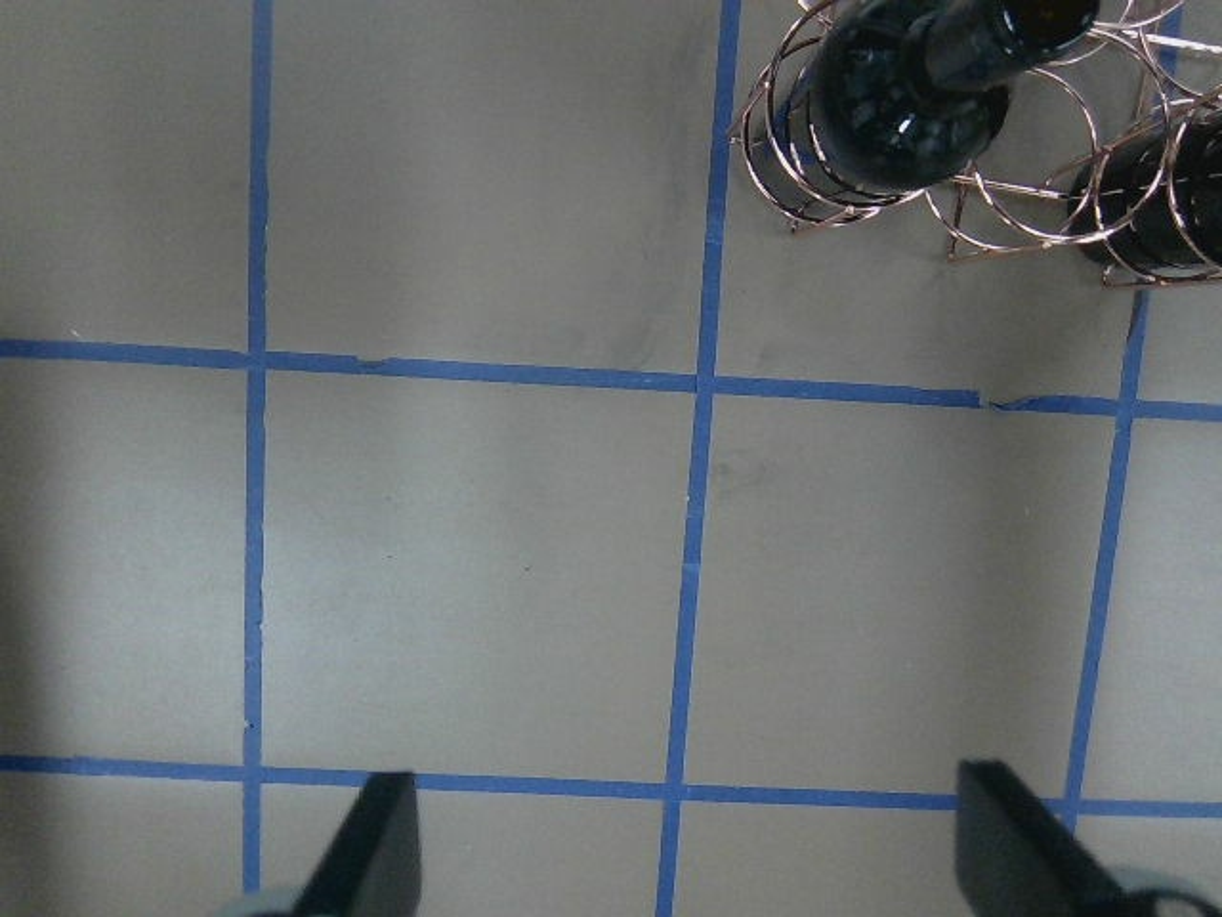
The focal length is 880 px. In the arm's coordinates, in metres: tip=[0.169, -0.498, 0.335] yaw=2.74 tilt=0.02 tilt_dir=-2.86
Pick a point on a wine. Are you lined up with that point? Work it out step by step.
Wine: pixel (902, 94)
Spot straight below the gripper: (628, 516)
Gap right in the image ≈ 0.088 m
Gap up in the image ≈ 0.169 m
Image right, in the arm's axes = (cos(yaw), sin(yaw)) = (cos(2.74), sin(2.74)) = (-0.920, 0.391)
Image up, in the arm's axes = (-sin(yaw), cos(yaw)) = (-0.391, -0.920)
Move = gap right × image right + gap up × image up = 0.088 × (-0.920, 0.391) + 0.169 × (-0.391, -0.920) = (-0.147, -0.121) m
Target = tip + move = (0.169, -0.498) + (-0.147, -0.121) = (0.022, -0.619) m
Length of the move = √((-0.147)² + (-0.121)²) = 0.190 m
Lined up (within 0.02 m)? 0.190 ≥ 0.02, so no
